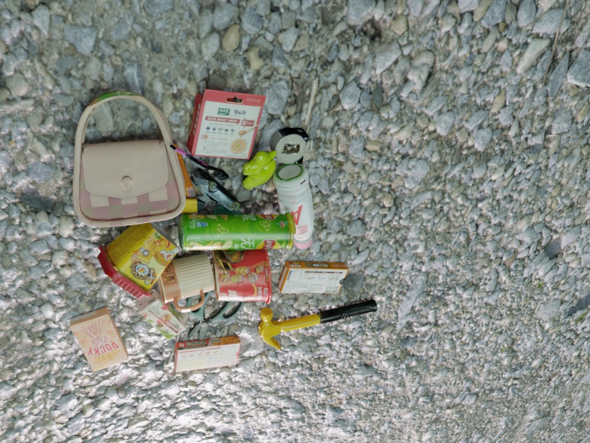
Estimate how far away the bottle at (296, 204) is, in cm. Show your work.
Edge pixels: (288, 164), (302, 249)
Physical size across the view ≈ 17.4 cm
Size in the image = √((302 - 288)² + (249 - 164)²) = 86 px
Focal length ≈ 560 px
Depth = focal length × physical size / size in the image = 560 × 17.4 / 86 = 113.3 cm
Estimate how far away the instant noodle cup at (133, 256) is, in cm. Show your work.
Edge pixels: (157, 225), (116, 284)
Physical size across the view ≈ 13.8 cm
Size in the image = √((157 - 116)² + (284 - 225)²) = 72 px
Depth = focal length × physical size / size in the image = 560 × 13.8 / 72 = 107.3 cm
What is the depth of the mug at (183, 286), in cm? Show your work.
Edge pixels: (186, 256), (186, 312)
Physical size across the view ≈ 11.4 cm
Size in the image = 312 - 256 = 56 px
Depth = focal length × physical size / size in the image = 560 × 11.4 / 56 = 114.0 cm
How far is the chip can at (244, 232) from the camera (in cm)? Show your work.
Edge pixels: (178, 233), (295, 230)
Physical size across the view ≈ 22.6 cm
Size in the image = √((295 - 178)² + (233 - 230)²) = 117 px
Depth = focal length × physical size / size in the image = 560 × 22.6 / 117 = 108.2 cm
